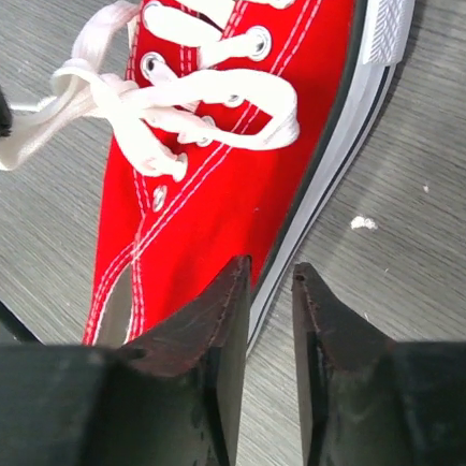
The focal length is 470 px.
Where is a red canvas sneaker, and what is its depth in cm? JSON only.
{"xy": [267, 38], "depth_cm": 13.5}
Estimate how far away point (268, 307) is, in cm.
20.5
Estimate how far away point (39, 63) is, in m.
0.260
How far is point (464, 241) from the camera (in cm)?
15.7
